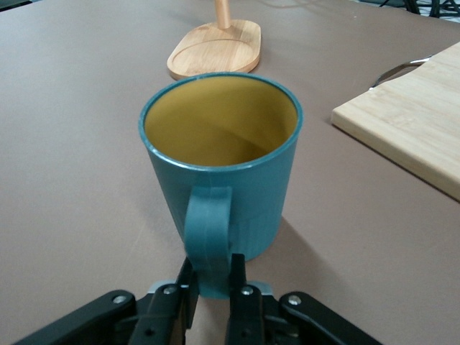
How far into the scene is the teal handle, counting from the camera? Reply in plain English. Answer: From the lens, the teal handle is about 12 cm away.
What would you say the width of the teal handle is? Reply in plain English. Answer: Width-wise, the teal handle comes in at 2 cm.
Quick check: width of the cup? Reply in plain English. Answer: The span of the cup from edge to edge is 7 cm.
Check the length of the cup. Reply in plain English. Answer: At its longest, the cup measures roughly 12 cm.
